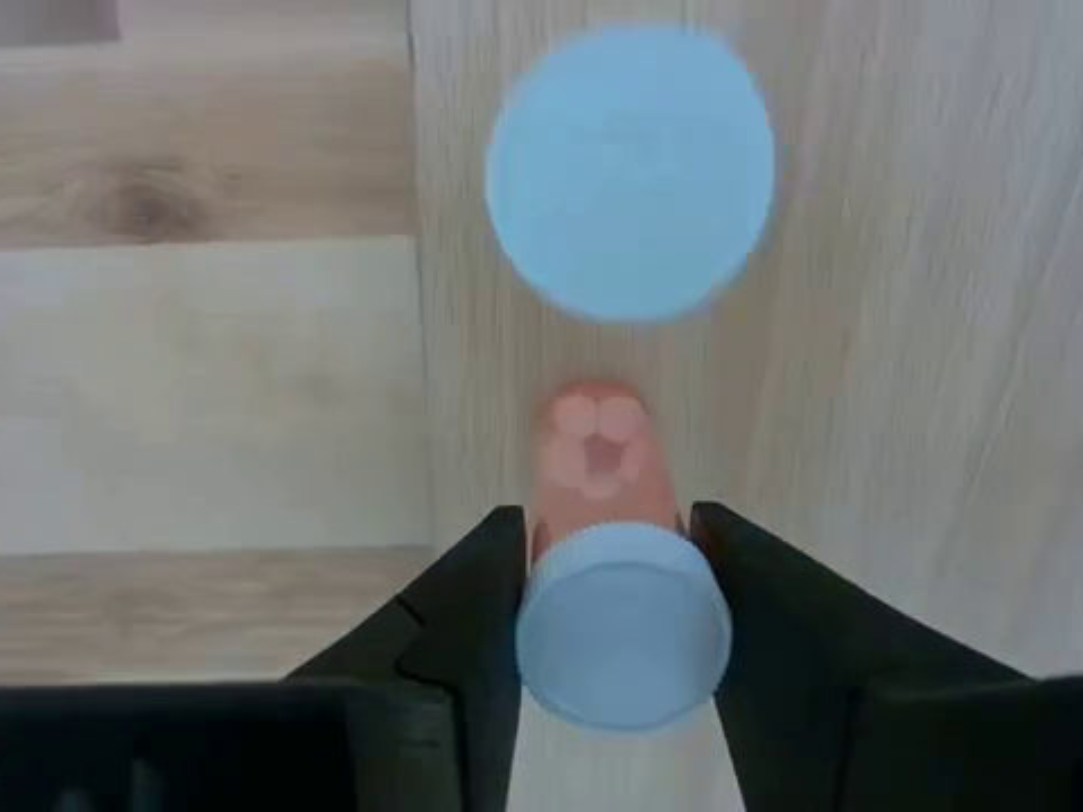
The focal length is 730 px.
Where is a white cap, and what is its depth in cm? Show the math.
Pixel: (623, 630)
Edge pixels: (517, 627), (729, 627)
Size in pixels = 729 − 517 = 212 px
Physical size ≈ 2.4 cm
Distance = focal length × physical size / size in pixels = 730 × 2.4 / 212 = 8.3 cm
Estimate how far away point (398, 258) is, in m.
0.174
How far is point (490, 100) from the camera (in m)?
0.116
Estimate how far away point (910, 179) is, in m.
0.121
